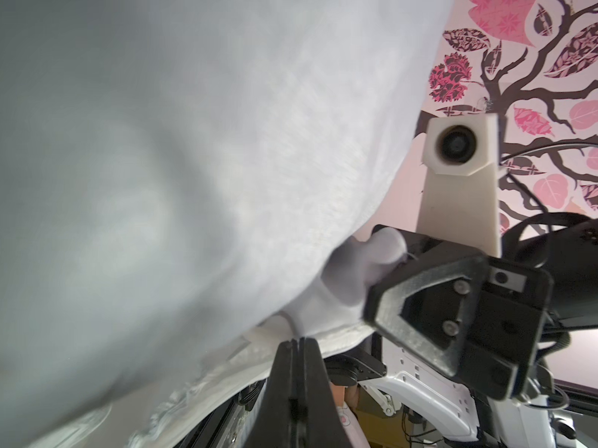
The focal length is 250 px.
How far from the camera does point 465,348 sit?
0.139 meters

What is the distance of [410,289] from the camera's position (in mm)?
113

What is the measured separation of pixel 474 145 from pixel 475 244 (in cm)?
5.5

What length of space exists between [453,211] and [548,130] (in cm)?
51.2

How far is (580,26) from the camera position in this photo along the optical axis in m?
0.451

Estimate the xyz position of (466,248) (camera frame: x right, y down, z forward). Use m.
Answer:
(0.090, 0.012, 0.138)

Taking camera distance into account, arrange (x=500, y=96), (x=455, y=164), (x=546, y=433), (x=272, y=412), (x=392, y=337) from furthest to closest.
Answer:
(x=500, y=96) → (x=546, y=433) → (x=455, y=164) → (x=392, y=337) → (x=272, y=412)

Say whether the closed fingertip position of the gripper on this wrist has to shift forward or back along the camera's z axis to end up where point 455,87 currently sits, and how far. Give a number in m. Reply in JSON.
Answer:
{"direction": "forward", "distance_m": 0.402}

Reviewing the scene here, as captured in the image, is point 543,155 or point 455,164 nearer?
point 455,164

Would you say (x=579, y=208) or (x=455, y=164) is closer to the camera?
(x=455, y=164)

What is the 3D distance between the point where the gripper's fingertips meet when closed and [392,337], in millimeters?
47

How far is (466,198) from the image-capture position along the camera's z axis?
0.506ft

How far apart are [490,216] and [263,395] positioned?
0.500 feet

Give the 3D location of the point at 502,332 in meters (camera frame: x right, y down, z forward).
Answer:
(0.107, 0.053, 0.136)

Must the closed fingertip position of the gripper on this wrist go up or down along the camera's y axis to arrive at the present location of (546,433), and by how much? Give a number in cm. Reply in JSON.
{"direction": "down", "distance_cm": 16.0}

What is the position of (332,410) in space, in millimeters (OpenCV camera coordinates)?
(8, 43, 63)

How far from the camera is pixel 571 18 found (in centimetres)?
45.0

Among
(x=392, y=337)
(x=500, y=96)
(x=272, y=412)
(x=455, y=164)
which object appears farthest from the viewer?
(x=500, y=96)

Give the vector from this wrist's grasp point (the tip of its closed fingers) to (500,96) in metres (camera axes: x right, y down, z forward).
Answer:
(0.385, -0.277, 0.387)

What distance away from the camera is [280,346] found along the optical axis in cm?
8.7

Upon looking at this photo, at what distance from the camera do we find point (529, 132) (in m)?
0.487

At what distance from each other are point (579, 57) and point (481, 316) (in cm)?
60.4

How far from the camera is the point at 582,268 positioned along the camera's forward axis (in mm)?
172

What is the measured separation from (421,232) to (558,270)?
0.336 ft

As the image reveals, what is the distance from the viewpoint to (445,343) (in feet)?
0.434

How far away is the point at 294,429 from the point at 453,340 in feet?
0.345

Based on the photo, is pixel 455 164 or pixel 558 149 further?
pixel 558 149
